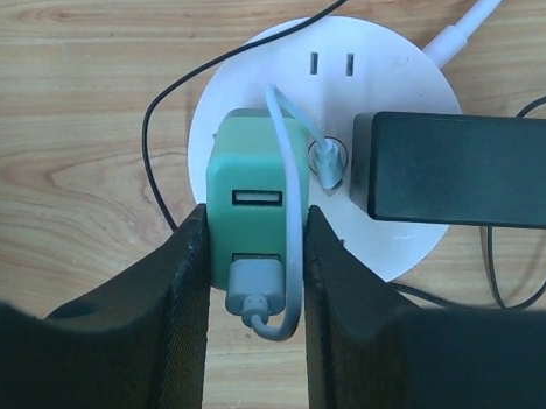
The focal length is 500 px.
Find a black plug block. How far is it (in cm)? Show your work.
Location: (469, 169)
Edges: (490, 225), (495, 117)
Size in pixels = sqrt((495 - 490)^2 + (225 - 117)^2) = 108 px
Physical size ≈ 2.7 cm
Distance = focal length * physical size / size in pixels = 500 * 2.7 / 108 = 12.5 cm
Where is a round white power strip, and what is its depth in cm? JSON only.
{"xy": [345, 67], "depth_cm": 16.8}
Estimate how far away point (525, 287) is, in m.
0.20
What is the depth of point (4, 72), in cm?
19.6
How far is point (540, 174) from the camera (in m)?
0.12
